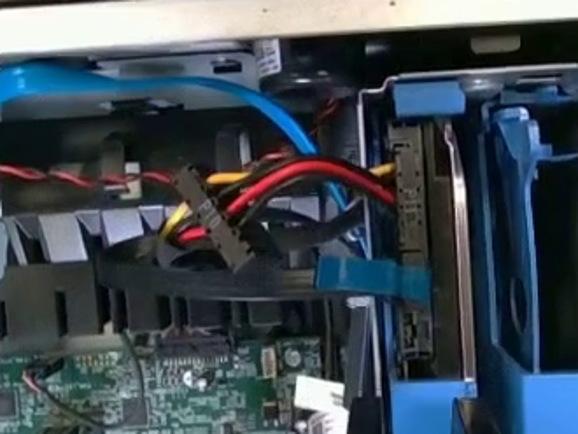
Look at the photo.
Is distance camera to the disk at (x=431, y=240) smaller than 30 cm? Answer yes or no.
yes
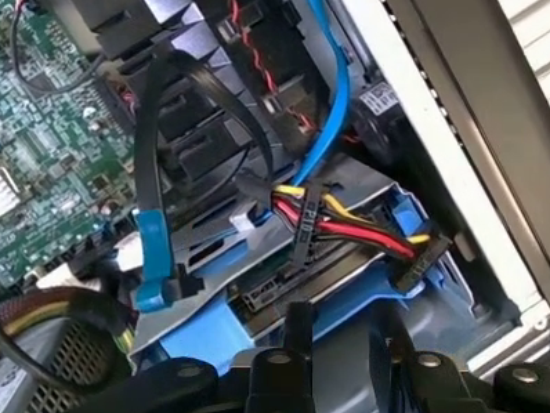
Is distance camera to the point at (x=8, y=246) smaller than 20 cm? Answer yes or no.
no
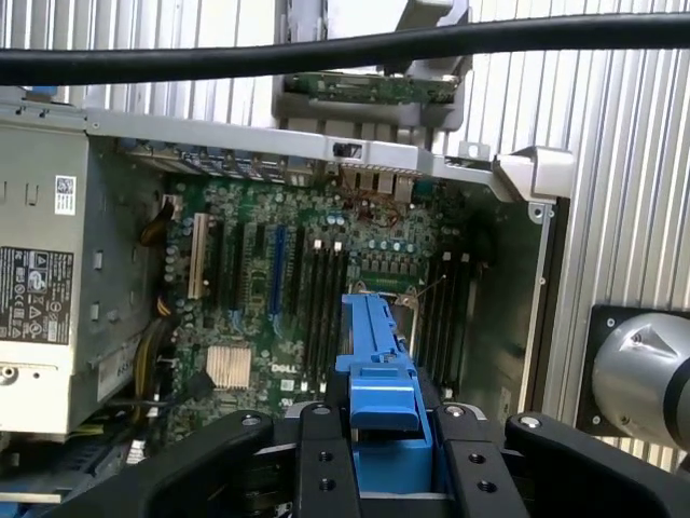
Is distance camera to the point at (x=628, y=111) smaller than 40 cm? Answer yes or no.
no
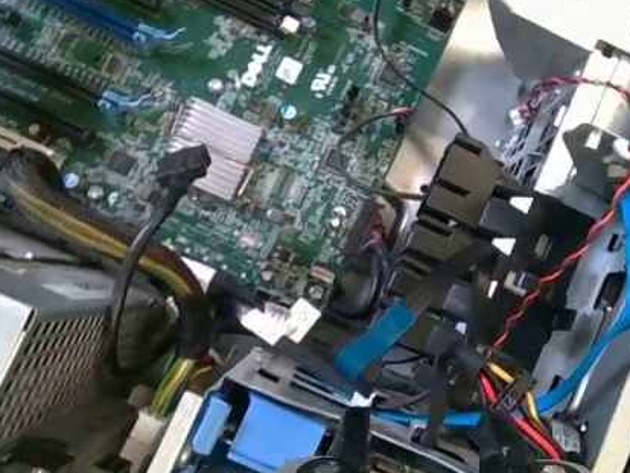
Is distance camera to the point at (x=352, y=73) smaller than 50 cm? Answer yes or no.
yes
